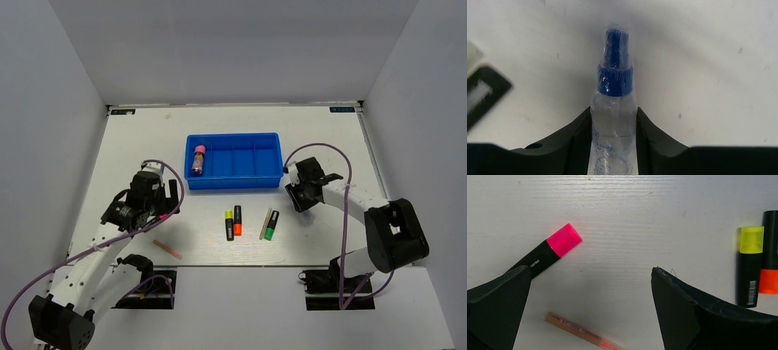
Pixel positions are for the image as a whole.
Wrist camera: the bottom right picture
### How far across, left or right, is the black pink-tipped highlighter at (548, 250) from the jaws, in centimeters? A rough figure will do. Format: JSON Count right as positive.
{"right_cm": -5}

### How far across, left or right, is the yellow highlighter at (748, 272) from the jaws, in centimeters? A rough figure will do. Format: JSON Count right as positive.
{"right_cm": 19}

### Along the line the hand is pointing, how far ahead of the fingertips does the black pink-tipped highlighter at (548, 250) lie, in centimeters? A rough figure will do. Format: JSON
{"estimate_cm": 7}

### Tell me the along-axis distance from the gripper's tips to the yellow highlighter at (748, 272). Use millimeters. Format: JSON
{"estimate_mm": 64}

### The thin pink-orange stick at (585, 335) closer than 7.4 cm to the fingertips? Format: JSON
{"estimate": false}

